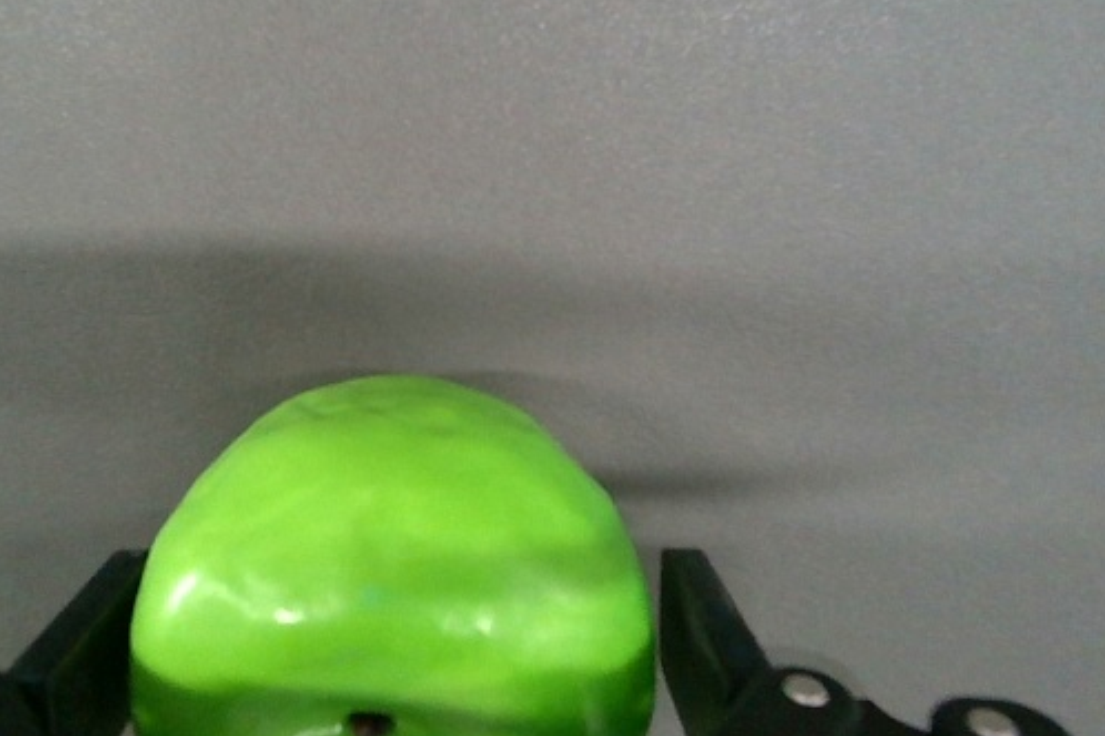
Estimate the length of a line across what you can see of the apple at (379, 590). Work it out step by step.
Physical size ≈ 7.1 cm
Edge pixels: (140, 590), (646, 590)
Size in pixels = 646 - 140 = 506 px
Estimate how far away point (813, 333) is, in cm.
16.3
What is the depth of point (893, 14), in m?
0.152
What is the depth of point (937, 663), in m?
0.175
